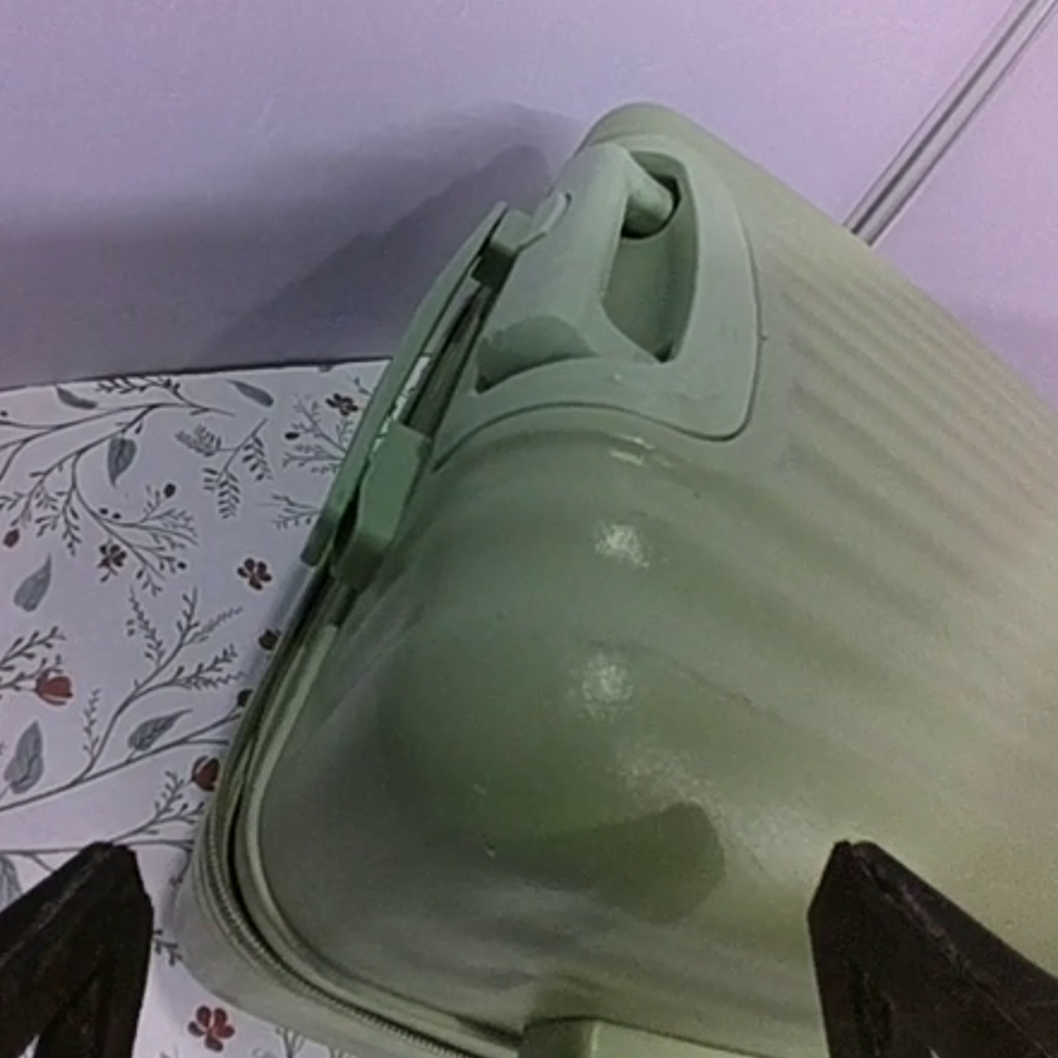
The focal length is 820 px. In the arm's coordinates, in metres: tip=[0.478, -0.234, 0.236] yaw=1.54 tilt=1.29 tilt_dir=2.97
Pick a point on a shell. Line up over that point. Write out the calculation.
Shell: pixel (728, 713)
Going straight down, the gripper lands at: (197, 1044)
Offset right in the picture ~ 0.037 m
Offset up in the picture ~ 0.031 m
Picture right, in the arm's axes = (cos(yaw), sin(yaw)) = (cos(1.54), sin(1.54)) = (0.031, 1.000)
Picture up, in the arm's axes = (-sin(yaw), cos(yaw)) = (-1.000, 0.031)
Move = offset right * picture right + offset up * picture up = 0.037 * (0.031, 1.000) + 0.031 * (-1.000, 0.031) = (-0.030, 0.038) m
Target = tip + move = (0.478, -0.234) + (-0.030, 0.038) = (0.448, -0.196) m
Distance to move = sqrt((-0.030)**2 + 0.038**2) = 0.048 m
Lined up already (within 0.02 m)? 0.048 >= 0.02, so no
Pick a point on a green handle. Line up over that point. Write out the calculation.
Green handle: pixel (562, 281)
Going straight down, the gripper lands at: (197, 1044)
Offset right in the picture ~ 0.018 m
Offset up in the picture ~ 0.152 m
Picture right, in the arm's axes = (cos(yaw), sin(yaw)) = (cos(1.54), sin(1.54)) = (0.031, 1.000)
Picture up, in the arm's axes = (-sin(yaw), cos(yaw)) = (-1.000, 0.031)
Move = offset right * picture right + offset up * picture up = 0.018 * (0.031, 1.000) + 0.152 * (-1.000, 0.031) = (-0.151, 0.023) m
Target = tip + move = (0.478, -0.234) + (-0.151, 0.023) = (0.327, -0.211) m
Distance to move = sqrt((-0.151)**2 + 0.023**2) = 0.153 m
Lined up already (within 0.02 m)? 0.153 >= 0.02, so no
